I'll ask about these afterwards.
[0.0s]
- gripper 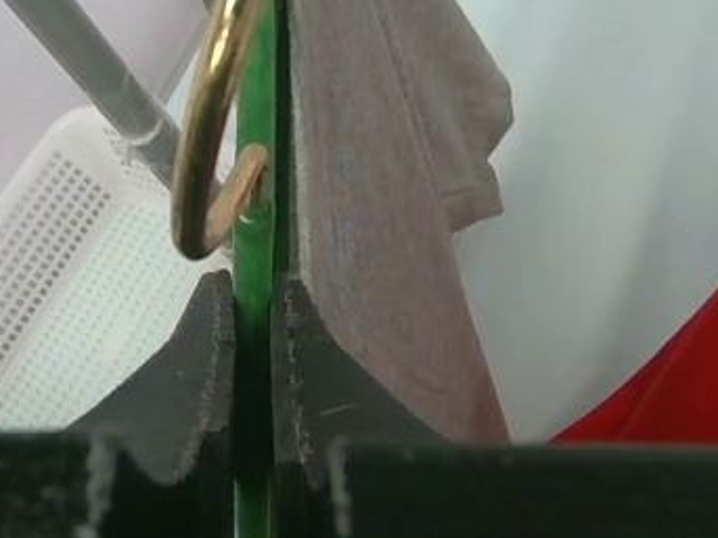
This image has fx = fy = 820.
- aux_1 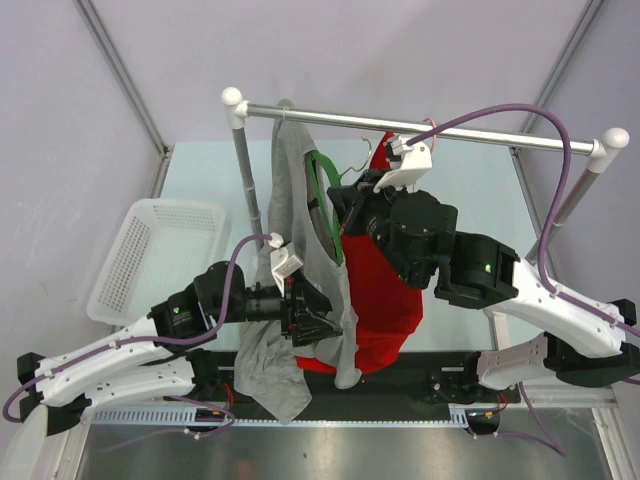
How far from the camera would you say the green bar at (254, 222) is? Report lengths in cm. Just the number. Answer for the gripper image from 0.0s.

13.3

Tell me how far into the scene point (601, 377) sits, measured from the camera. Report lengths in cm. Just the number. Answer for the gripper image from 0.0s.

59.8

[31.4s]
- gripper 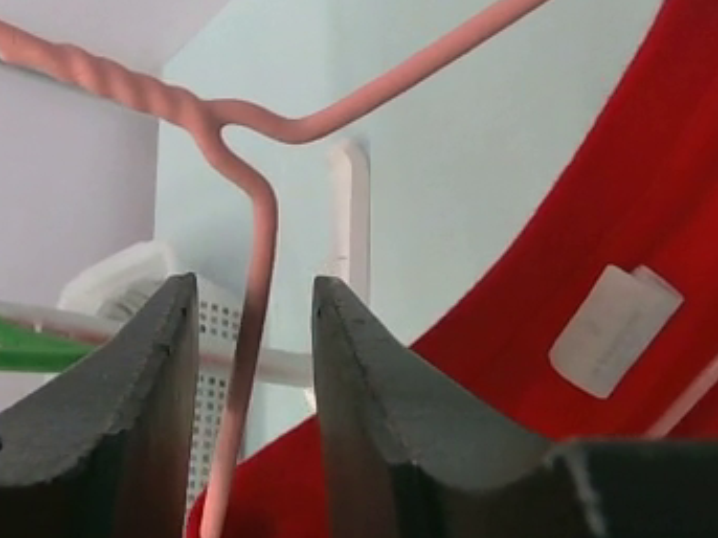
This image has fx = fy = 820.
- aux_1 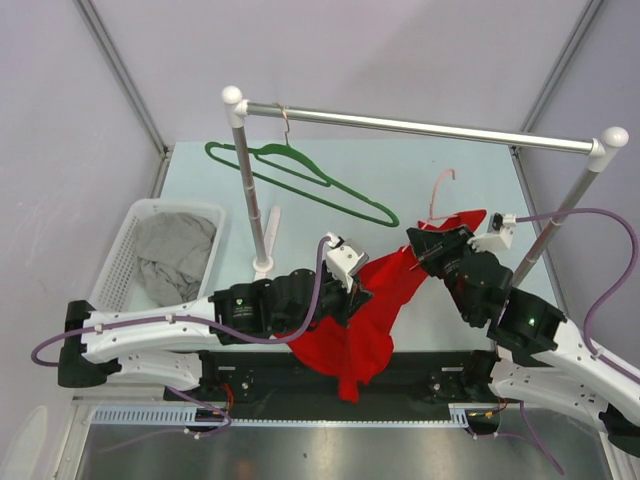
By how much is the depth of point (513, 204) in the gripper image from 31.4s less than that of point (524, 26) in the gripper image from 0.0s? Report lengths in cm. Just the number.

24.5

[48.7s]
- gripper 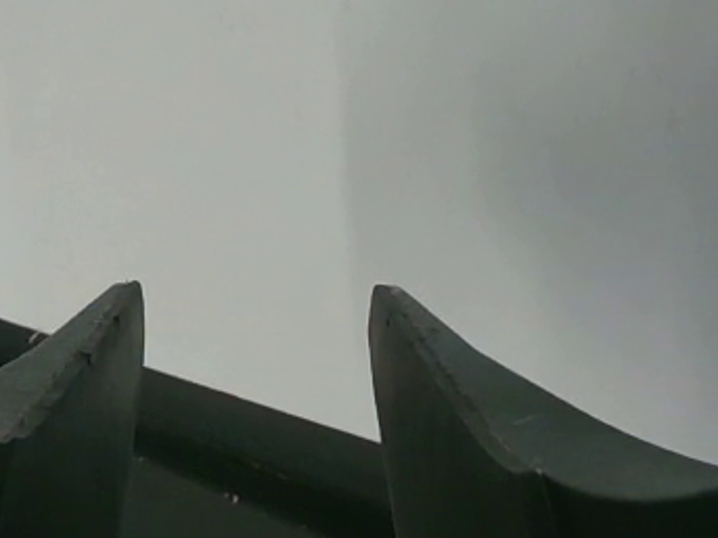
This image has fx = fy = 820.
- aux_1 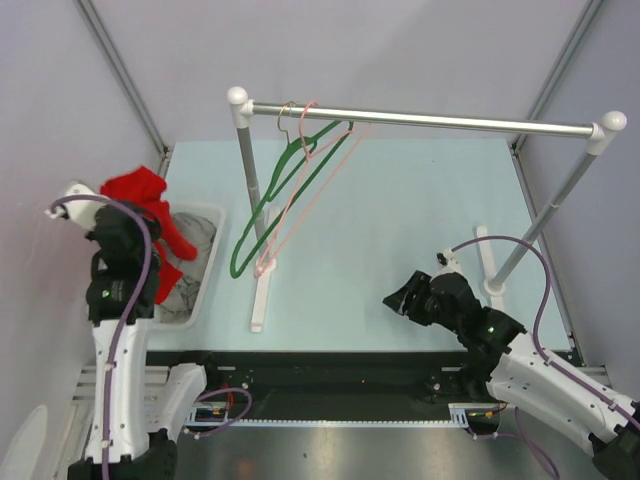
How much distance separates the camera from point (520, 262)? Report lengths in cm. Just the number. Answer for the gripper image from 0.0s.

66.3

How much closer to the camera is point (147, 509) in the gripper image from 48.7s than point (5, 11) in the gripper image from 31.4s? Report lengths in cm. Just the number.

54.7

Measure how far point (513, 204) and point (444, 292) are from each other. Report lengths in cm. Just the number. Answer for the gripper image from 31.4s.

7.7

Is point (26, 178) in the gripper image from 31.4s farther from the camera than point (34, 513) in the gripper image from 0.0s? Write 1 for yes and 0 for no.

1

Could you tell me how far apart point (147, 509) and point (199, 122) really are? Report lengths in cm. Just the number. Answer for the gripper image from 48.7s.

17.4

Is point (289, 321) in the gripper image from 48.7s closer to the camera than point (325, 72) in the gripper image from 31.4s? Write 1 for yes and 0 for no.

1

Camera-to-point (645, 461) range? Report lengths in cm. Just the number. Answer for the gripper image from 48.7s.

7.3

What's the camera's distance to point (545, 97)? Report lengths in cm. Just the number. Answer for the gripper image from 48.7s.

20.8

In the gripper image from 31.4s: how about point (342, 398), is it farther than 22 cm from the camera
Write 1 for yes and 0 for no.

0

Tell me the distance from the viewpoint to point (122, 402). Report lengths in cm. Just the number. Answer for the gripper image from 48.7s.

12.2

